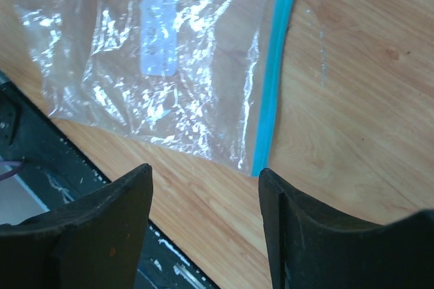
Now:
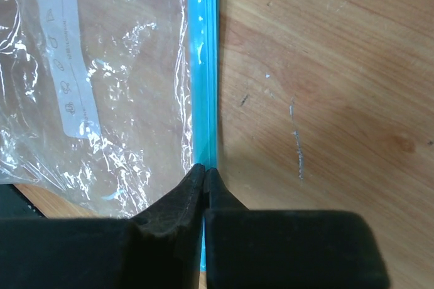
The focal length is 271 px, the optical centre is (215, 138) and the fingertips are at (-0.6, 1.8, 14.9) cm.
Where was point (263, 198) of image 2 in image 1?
[292, 103]
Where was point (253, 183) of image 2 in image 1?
[287, 92]
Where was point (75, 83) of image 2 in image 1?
[162, 28]
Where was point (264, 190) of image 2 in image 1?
[294, 97]
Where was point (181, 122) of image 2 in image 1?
[248, 51]
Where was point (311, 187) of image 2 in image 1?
[329, 91]
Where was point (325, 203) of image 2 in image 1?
[337, 102]
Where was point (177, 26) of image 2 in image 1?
out of view
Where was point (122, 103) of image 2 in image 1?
[201, 44]
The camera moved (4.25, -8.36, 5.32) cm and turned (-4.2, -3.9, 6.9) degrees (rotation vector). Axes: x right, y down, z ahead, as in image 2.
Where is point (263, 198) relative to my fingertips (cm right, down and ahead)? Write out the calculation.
Match in image 1: (292, 103)
Lens distortion: small
Corrected for the turn = (292, 103) rotated by (4.2, 3.9, -6.9) degrees = (307, 71)
Shift in y = 71 - 198 = -127 px
Pixels from centre = 71 - 138 = -67 px
Depth = (focal length * move down - pixels from centre * move ahead) / shift = (271 * (-8.36) - (-67) * 5.32) / (-127) = (-2265.56 - (-356.44)) / (-127) = -1909.12 / (-127) = 15.0 cm
Right of the camera = (x - centre x) * depth / focal length = (263 - 215) * 15.0 / 271 = 2.7 cm
Down from the camera = (y - centre y) * depth / focal length = (198 - 138) * 15.0 / 271 = 3.3 cm
Offset = (right, down, depth) - fingertips = (2.7, 3.3, 15.0) - (-0.6, 1.8, 14.9) = (3.3, 1.5, 0.1) cm
Between the fingers? maybe
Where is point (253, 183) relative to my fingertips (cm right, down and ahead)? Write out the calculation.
Match in image 1: (287, 92)
Lens distortion: small
Corrected for the turn = (287, 92) rotated by (4.2, 3.9, -6.9) degrees = (301, 60)
Shift in y = 60 - 183 = -123 px
Pixels from centre = 60 - 138 = -78 px
Depth = (focal length * move down - pixels from centre * move ahead) / shift = (271 * (-8.36) - (-78) * 5.32) / (-123) = (-2265.56 - (-414.96)) / (-123) = -1850.6 / (-123) = 15.0 cm
Right of the camera = (x - centre x) * depth / focal length = (253 - 215) * 15.0 / 271 = 2.1 cm
Down from the camera = (y - centre y) * depth / focal length = (183 - 138) * 15.0 / 271 = 2.5 cm
Offset = (right, down, depth) - fingertips = (2.1, 2.5, 15.0) - (-0.6, 1.8, 14.9) = (2.7, 0.7, 0.1) cm
Between the fingers? maybe
